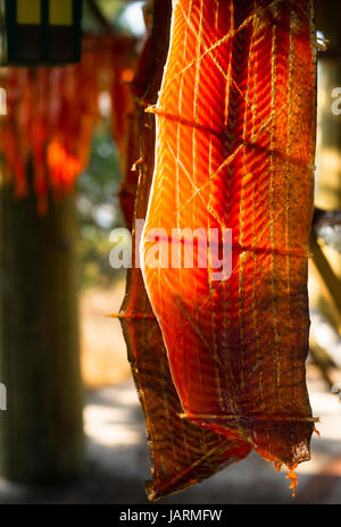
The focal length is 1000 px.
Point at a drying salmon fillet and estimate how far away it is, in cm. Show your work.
Location: (148, 345)
Edges: (158, 5), (179, 488)
Apparent size = √((179 − 158)² + (488 − 5)²) = 483 px
Actual size ≈ 55.0 cm
Depth = focal length × actual size / apparent size = 1000 × 55.0 / 483 = 113.9 cm
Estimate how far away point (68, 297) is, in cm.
160.6
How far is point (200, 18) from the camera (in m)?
1.11
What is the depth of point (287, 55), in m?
1.11
